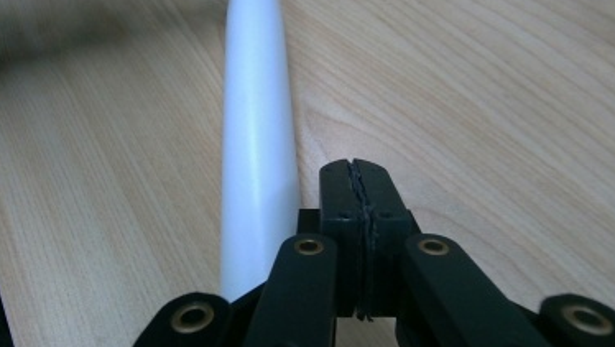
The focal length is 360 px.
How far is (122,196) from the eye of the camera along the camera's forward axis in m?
0.14

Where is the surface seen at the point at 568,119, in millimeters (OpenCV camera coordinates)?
(94, -20, 125)

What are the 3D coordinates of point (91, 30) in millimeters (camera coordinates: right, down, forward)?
(-112, -75, 187)

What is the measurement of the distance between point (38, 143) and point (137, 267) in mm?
80

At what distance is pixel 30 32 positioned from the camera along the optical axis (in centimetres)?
19.4

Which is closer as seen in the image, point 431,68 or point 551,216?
point 551,216

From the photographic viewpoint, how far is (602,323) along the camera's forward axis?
0.173ft

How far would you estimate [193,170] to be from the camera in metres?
0.14

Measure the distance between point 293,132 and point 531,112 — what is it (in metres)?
0.09

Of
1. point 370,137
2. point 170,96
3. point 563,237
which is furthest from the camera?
point 170,96

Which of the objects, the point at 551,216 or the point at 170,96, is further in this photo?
the point at 170,96

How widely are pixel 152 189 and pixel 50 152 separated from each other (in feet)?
0.18

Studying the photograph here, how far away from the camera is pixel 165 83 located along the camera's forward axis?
163mm

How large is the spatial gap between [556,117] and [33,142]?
214mm

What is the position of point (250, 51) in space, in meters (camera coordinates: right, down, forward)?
(-0.022, -0.047, 0.136)

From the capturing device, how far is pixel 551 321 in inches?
2.09

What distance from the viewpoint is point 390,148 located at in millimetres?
131

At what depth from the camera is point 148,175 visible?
0.14 metres

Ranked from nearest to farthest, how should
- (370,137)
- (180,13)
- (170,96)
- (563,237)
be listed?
(563,237), (370,137), (170,96), (180,13)

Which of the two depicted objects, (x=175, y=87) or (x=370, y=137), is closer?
(x=370, y=137)

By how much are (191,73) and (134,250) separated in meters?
0.08

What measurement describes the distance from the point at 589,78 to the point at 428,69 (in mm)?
59

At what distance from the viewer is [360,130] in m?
0.14
